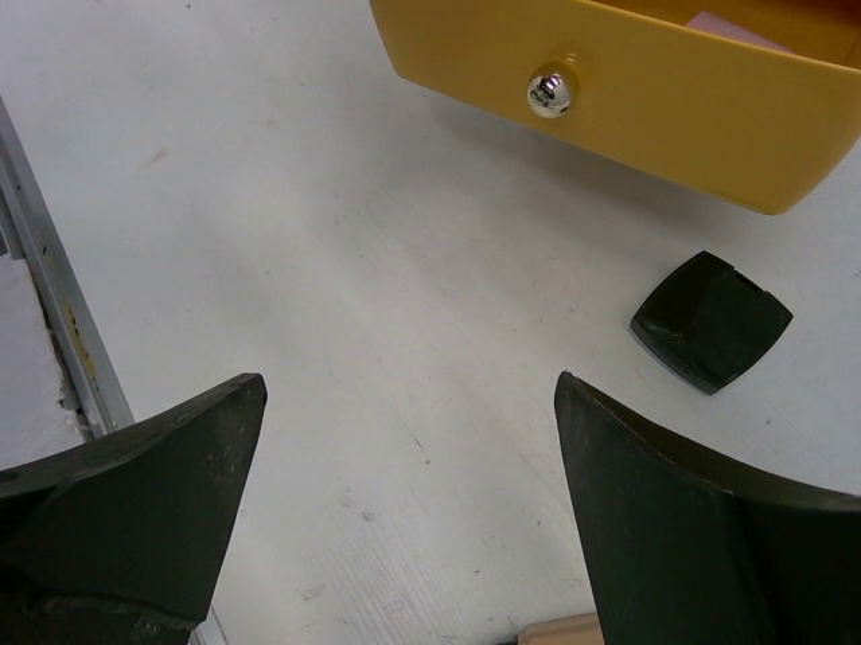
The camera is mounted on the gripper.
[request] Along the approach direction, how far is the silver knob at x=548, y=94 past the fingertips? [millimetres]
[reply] About 143 millimetres, forward only.
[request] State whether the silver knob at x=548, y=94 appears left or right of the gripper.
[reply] For the silver knob at x=548, y=94, it's right.
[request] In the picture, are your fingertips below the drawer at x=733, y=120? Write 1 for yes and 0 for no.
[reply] 1.
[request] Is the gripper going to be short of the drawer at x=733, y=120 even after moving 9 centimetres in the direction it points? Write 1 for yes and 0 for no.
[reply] 1
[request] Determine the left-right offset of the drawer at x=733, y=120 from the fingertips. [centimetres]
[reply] Roughly 12.4 centimetres to the right.
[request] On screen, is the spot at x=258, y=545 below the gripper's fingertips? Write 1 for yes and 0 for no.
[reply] 1.
